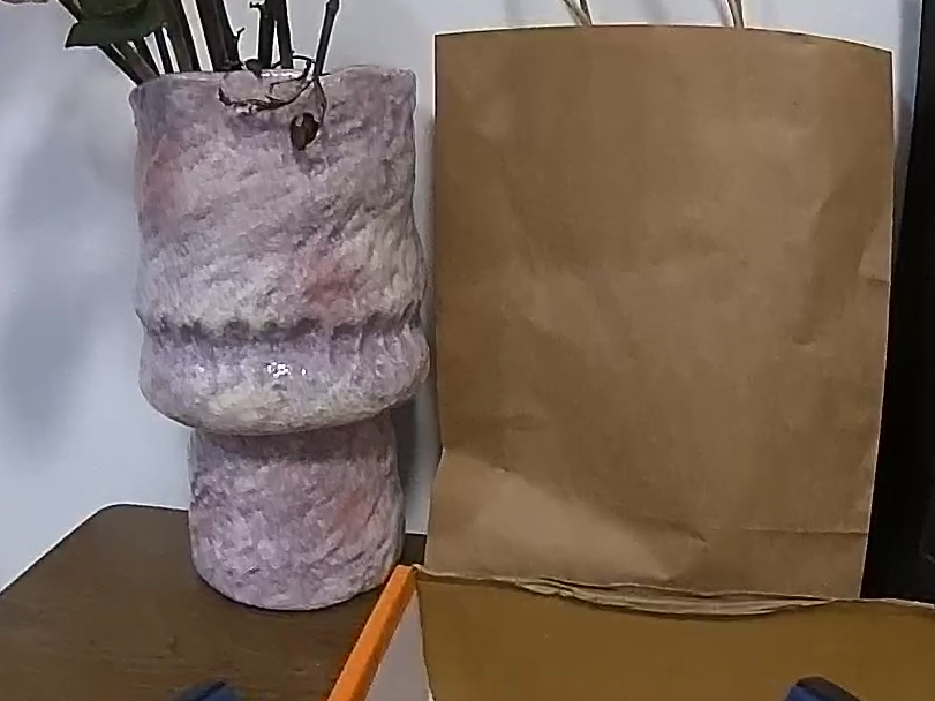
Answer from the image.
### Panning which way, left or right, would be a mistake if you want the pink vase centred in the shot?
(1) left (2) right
2

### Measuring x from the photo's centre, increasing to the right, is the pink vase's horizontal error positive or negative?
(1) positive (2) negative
2

